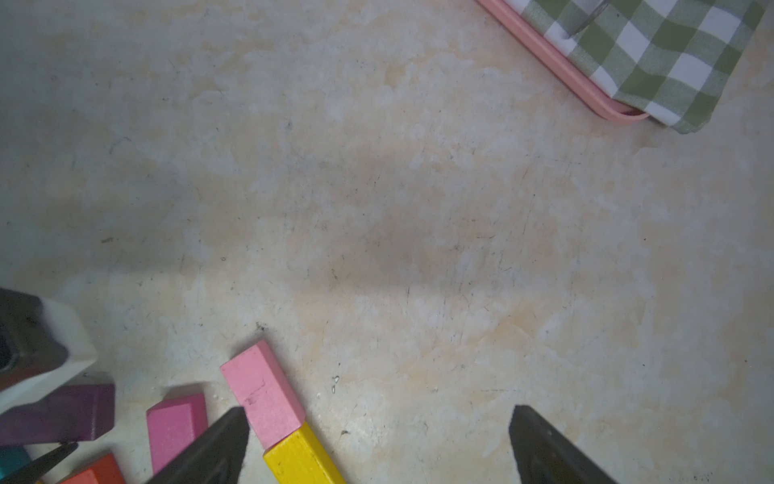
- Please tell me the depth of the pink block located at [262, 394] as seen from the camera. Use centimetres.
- 17.6 centimetres
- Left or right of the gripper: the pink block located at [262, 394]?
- Left
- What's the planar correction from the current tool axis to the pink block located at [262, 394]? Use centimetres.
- Left by 7.9 centimetres, then down by 6.8 centimetres
